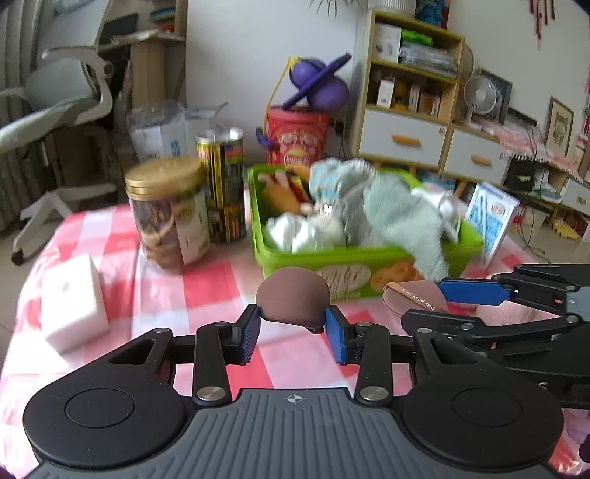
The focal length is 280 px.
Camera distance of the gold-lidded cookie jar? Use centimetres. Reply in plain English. Looks like 24.3 cm.
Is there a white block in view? Yes.
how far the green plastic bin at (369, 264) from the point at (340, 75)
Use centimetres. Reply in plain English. ~113.2 cm
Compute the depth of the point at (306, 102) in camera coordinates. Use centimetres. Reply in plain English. It's 103.7 cm away.
